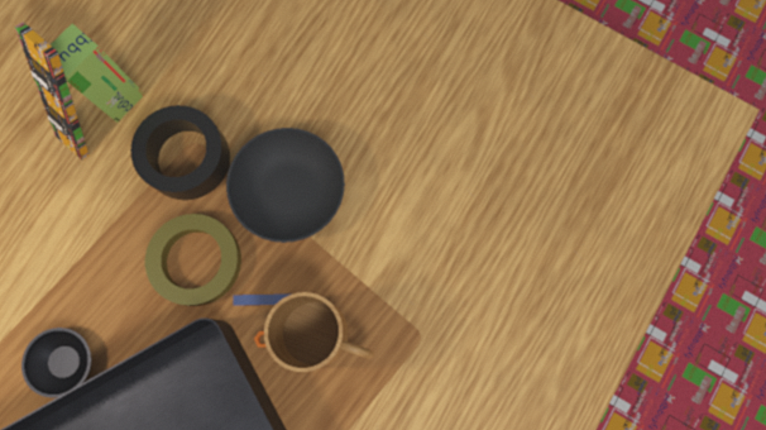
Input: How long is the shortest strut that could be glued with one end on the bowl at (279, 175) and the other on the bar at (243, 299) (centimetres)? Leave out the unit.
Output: 6.9
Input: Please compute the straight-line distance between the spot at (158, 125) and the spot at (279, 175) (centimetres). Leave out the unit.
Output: 16.3
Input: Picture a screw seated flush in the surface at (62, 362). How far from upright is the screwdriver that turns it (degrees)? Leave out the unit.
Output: 0
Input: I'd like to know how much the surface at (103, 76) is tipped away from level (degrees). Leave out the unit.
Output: 90
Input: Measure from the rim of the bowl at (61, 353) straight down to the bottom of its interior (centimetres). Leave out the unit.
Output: 1.9
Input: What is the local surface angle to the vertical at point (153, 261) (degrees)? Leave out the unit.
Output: 90
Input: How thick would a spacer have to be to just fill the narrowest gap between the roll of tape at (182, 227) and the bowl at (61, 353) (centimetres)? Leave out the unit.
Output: 10.2
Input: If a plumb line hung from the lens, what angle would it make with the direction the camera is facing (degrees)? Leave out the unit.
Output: 11
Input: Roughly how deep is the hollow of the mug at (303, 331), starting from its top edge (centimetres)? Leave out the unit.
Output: 10.6
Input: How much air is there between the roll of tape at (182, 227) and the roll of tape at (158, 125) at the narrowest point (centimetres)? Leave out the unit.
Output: 2.4
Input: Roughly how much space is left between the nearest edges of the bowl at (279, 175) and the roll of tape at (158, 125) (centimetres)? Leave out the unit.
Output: 1.3
